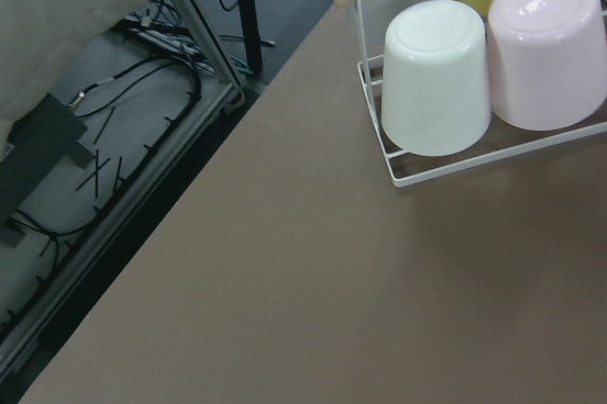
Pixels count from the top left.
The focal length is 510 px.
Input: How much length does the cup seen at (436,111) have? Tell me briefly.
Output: About 0.10 m.
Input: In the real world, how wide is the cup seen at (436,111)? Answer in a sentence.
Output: I'd estimate 0.06 m.
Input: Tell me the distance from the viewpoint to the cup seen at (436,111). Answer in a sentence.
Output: The camera is 0.32 m from the cup seen at (436,111).
